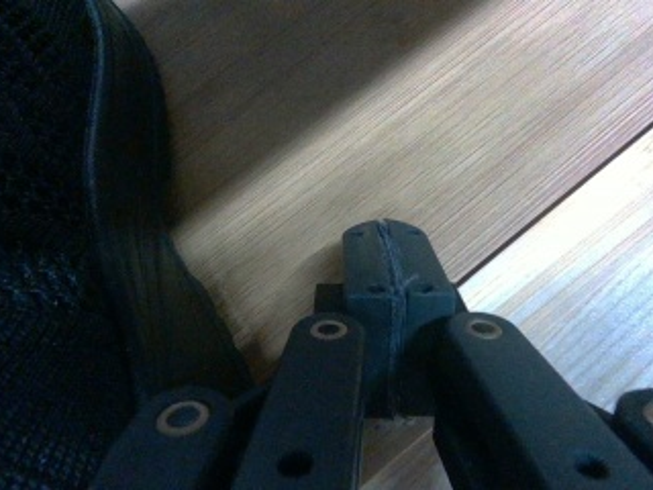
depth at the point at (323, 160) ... 13.1 centimeters
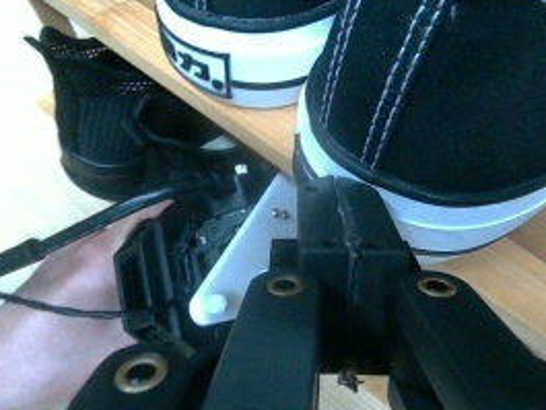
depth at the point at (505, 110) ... 9.0 centimeters
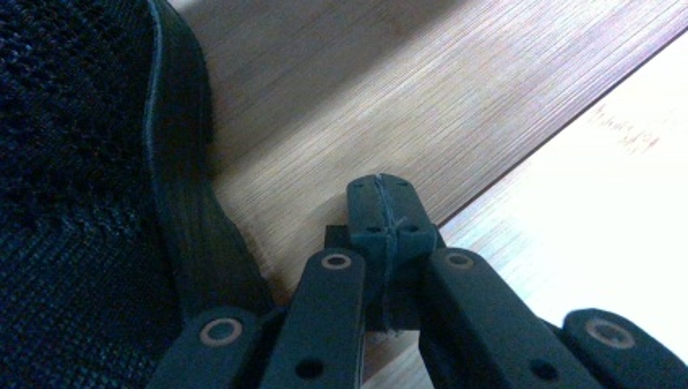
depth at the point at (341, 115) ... 13.2 centimeters
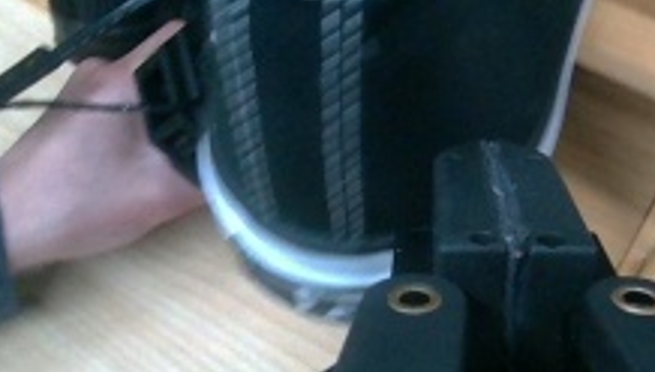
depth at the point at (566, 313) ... 7.7 centimeters
